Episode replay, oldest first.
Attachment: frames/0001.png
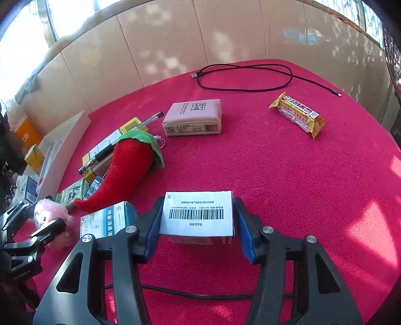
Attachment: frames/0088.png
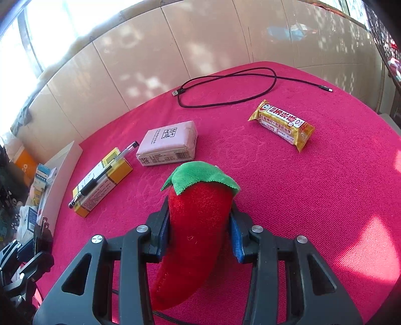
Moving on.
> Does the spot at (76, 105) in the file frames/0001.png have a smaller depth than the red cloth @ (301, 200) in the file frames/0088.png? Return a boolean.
false
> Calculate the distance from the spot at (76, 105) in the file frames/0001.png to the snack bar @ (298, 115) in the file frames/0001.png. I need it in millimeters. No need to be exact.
about 578 millimeters
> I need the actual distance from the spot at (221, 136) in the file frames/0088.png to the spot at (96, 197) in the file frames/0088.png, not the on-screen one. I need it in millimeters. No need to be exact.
about 196 millimeters
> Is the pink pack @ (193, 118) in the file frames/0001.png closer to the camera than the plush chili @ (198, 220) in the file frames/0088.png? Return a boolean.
false
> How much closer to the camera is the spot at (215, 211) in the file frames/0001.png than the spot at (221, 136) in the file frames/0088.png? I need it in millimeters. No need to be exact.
100 millimeters
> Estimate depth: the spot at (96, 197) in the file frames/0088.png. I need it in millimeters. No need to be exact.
about 185 millimeters
